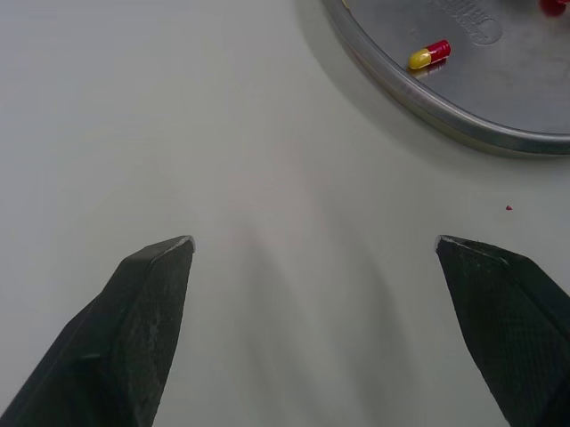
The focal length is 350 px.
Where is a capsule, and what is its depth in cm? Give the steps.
Pixel: (438, 51)
Edges: (409, 64), (450, 46)
Span in pixels = √((450 - 409)² + (64 - 46)²) = 45 px
Real span ≈ 1.9 cm
Distance from the camera = focal length × real span / span in pixels = 350 × 1.9 / 45 = 14.8 cm
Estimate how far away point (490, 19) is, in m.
0.16
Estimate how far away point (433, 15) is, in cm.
16.2
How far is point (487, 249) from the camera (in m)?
0.08
